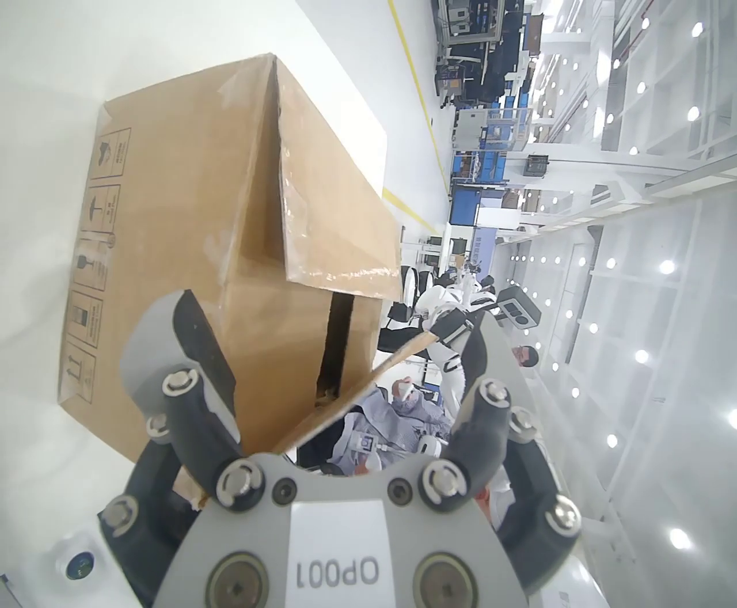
What distance is the spot at pixel (x=316, y=79) from the camera at?
Answer:
0.43 m
how much further is the spot at pixel (x=543, y=71) than the spot at pixel (x=385, y=87) from the cam
Answer:
3.12 m
Find the distance between the spot at pixel (x=623, y=179) and the camera.
Answer:
5.11 m
Camera distance of the spot at pixel (x=633, y=101)?
Answer:
4.75 m
Which is closer: the spot at pixel (x=568, y=388), the spot at pixel (x=568, y=25)?
Answer:
the spot at pixel (x=568, y=25)
Could you tell me how far apart the spot at pixel (x=385, y=87) and the spot at pixel (x=633, y=101) really are?
Answer:
6.04 m
